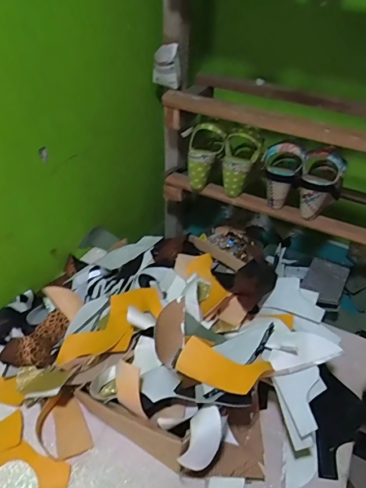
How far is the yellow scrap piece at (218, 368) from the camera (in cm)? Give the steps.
Edge pixels: (184, 344), (270, 374)
Actual span ≈ 12.1 cm
Span in the image = sqrt((270 - 184)^2 + (374 - 344)^2) = 91 px
Focal length ≈ 390 px
Depth = focal length * actual span / span in the image = 390 * 12.1 / 91 = 51.9 cm
